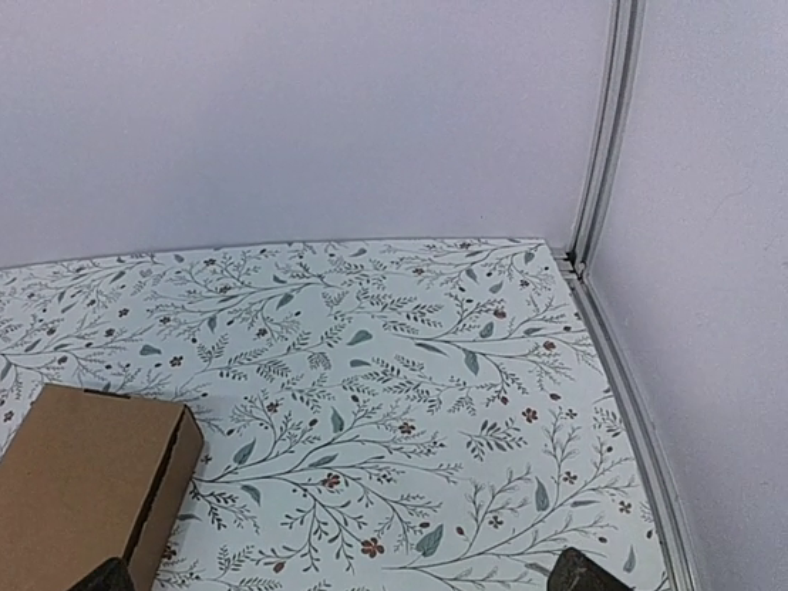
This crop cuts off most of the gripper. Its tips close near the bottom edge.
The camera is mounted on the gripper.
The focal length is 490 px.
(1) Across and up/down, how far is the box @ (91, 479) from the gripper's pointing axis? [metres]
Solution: left 0.210, down 0.180
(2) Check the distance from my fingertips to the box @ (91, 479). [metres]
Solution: 0.357
